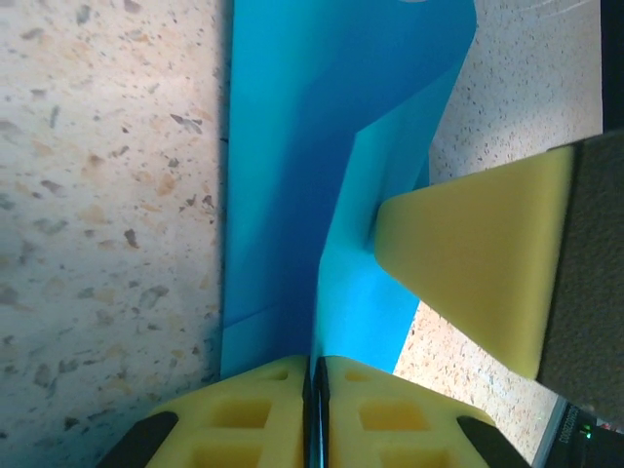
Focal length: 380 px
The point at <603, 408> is 6.6 centimeters above the tabletop.
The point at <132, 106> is 0.0 centimeters above the tabletop.
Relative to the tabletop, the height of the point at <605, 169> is 6.6 centimeters.
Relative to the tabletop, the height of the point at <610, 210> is 6.6 centimeters.
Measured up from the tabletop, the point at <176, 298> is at 0.0 centimeters.
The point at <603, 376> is 6.6 centimeters above the tabletop.
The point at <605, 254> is 6.6 centimeters above the tabletop.
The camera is 7.4 centimeters above the tabletop.
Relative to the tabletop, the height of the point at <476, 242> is 4.8 centimeters.
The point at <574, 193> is 6.2 centimeters above the tabletop.
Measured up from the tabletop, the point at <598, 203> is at 6.5 centimeters.
